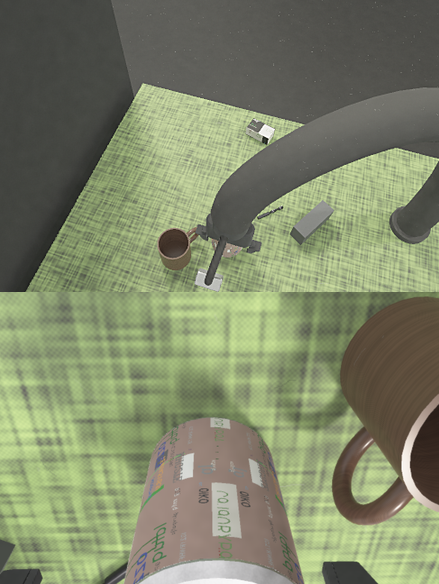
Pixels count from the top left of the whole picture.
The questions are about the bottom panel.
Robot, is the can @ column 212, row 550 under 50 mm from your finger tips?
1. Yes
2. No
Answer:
1. Yes
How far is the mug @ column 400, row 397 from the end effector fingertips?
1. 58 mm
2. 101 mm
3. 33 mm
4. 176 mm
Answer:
2. 101 mm
